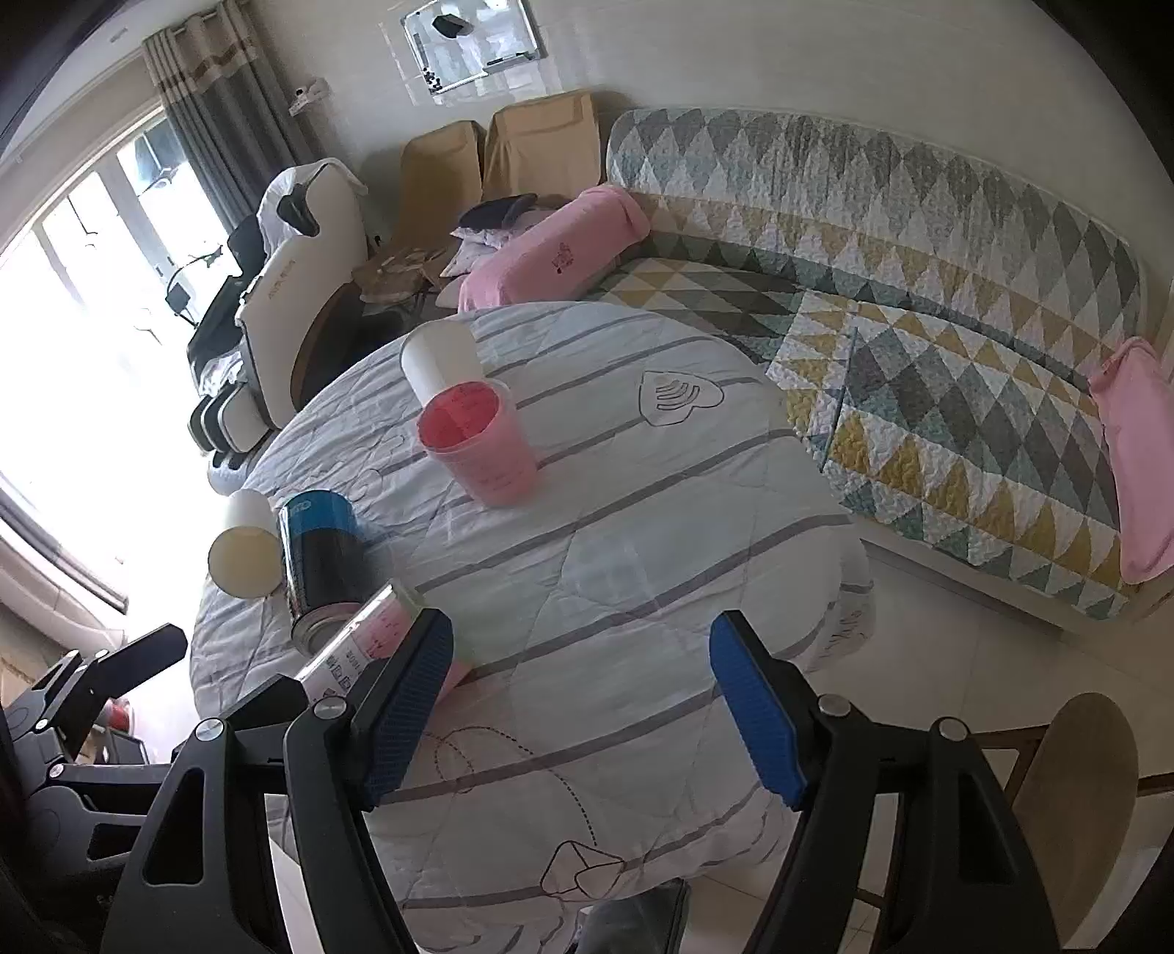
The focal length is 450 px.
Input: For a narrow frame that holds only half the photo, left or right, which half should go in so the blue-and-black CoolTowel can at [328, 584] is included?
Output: left
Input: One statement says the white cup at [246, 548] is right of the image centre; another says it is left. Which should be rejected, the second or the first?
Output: the first
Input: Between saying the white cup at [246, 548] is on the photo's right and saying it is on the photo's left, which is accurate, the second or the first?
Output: the second
